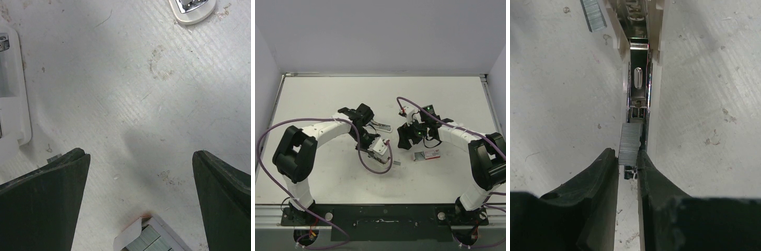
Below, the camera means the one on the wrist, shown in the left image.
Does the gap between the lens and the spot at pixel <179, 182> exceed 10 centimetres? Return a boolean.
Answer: true
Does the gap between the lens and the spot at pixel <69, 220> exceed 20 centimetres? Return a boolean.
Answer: false
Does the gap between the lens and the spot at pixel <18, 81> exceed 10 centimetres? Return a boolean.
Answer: true
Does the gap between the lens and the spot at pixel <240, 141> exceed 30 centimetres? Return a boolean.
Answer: false
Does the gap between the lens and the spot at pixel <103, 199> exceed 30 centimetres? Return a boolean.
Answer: false
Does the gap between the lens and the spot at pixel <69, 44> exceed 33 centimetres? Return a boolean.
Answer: false
